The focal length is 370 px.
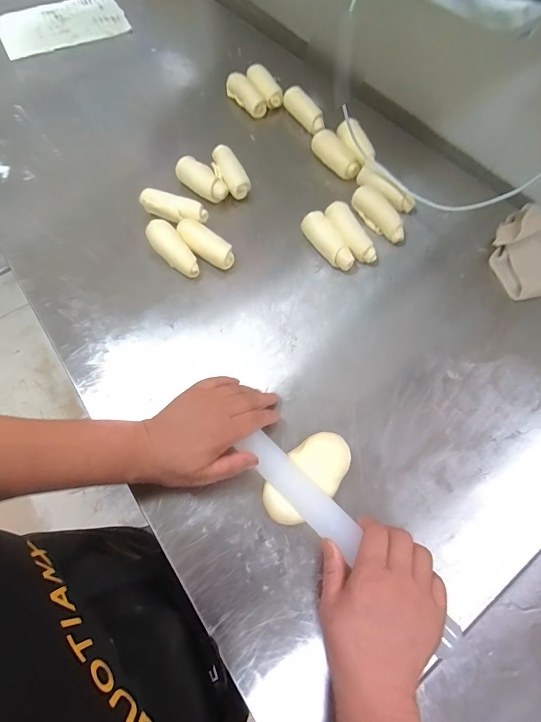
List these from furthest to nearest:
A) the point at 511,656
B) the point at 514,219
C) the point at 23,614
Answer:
the point at 514,219, the point at 511,656, the point at 23,614

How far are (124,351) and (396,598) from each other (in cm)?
38.0

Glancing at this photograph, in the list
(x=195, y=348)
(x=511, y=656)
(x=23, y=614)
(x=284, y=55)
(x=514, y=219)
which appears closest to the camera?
(x=23, y=614)

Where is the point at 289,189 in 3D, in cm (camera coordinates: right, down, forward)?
(2.9, -26.8, 58.5)

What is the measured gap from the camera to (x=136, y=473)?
1.090ft

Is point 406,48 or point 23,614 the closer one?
point 23,614

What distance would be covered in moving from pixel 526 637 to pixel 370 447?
0.683 ft

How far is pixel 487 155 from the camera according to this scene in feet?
2.041

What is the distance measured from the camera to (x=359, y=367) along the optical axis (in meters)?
0.451

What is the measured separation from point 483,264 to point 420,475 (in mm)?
314

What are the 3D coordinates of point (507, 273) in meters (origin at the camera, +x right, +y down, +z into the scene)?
(0.322, -0.118, 0.507)

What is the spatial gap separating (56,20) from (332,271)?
0.858m

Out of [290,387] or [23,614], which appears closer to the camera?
[23,614]

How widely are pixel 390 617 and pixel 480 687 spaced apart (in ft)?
0.442

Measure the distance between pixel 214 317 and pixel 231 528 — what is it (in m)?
0.250

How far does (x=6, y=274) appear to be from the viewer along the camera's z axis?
60.62 inches

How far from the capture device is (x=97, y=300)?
0.498m

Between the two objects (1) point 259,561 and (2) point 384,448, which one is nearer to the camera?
(1) point 259,561

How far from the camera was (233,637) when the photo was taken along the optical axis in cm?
33.4

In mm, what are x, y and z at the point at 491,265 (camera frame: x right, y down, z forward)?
(306, -132, 518)

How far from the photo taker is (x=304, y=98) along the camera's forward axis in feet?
2.077

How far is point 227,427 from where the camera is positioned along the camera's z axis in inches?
13.94

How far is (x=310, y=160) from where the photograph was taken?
0.610m
